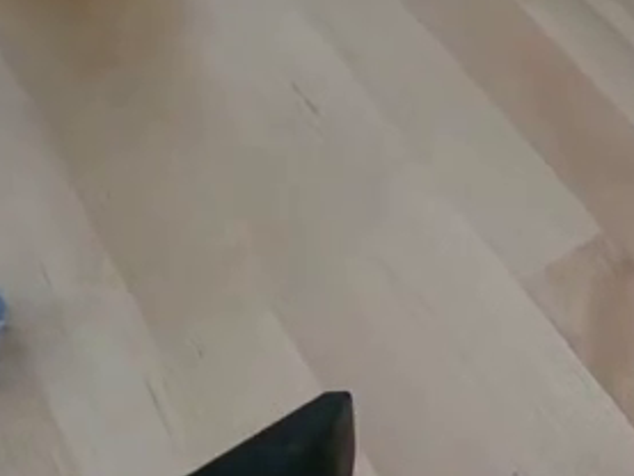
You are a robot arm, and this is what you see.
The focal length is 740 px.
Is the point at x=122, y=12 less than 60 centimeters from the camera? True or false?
True.

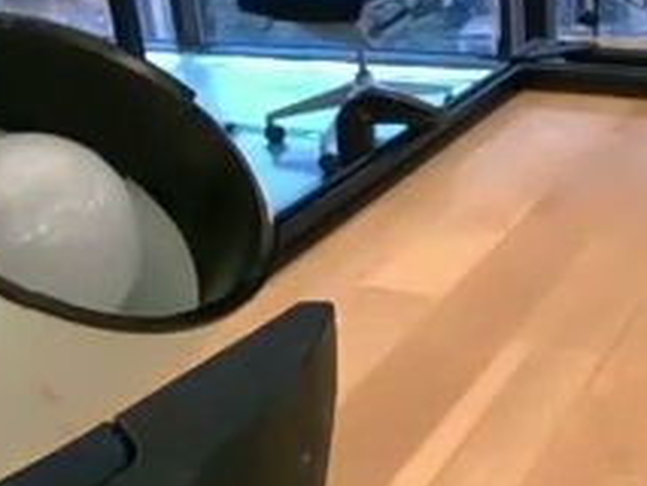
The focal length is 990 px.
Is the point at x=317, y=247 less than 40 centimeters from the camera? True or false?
False.

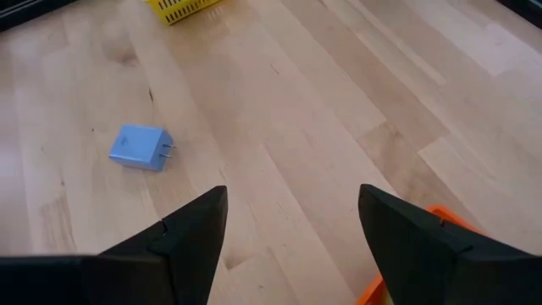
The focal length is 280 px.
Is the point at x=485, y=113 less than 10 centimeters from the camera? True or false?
False.

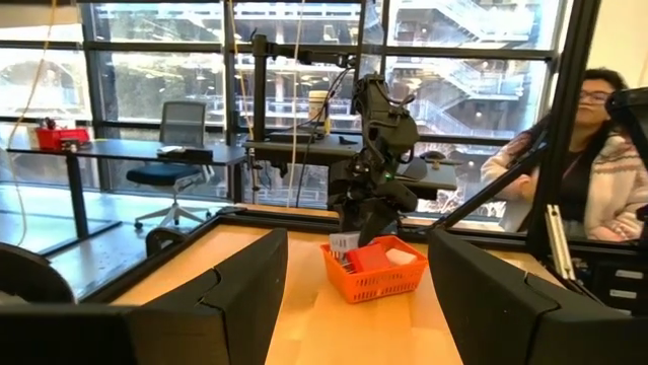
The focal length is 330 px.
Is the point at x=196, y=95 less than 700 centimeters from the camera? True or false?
True.

